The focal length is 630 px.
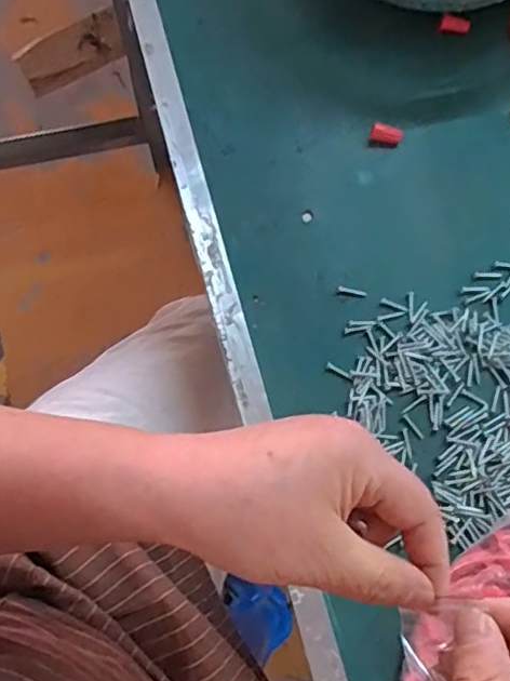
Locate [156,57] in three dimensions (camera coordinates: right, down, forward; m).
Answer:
(-0.075, -0.213, 0.488)

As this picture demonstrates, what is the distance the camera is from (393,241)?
0.455m

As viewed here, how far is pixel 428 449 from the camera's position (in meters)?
0.417

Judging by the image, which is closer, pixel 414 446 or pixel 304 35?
pixel 414 446

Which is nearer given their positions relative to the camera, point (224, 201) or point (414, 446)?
point (414, 446)

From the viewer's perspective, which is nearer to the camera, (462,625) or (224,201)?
(462,625)

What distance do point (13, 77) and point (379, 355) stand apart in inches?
45.85

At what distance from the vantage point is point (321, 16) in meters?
0.500

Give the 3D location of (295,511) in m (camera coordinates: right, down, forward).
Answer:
(0.015, 0.063, 0.231)

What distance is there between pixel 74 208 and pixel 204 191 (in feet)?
2.711

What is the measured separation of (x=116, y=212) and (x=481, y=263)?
89.1cm

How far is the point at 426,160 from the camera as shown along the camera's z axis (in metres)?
0.472

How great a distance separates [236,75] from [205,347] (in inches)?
8.46

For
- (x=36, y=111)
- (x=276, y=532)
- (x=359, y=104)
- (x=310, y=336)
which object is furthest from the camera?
(x=36, y=111)

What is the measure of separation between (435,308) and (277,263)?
0.376 feet

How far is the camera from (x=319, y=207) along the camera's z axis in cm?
46.2

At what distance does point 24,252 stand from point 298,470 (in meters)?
1.117

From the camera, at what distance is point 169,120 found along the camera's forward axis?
1.577 feet

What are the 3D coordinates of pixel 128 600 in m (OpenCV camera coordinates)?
(-0.079, 0.162, 0.389)

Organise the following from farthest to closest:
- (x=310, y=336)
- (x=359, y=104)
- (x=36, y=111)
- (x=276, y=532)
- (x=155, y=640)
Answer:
(x=36, y=111) → (x=359, y=104) → (x=310, y=336) → (x=155, y=640) → (x=276, y=532)

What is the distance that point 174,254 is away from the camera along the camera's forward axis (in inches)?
47.82

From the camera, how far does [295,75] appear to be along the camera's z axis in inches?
19.17

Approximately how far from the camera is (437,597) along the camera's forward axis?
253 mm
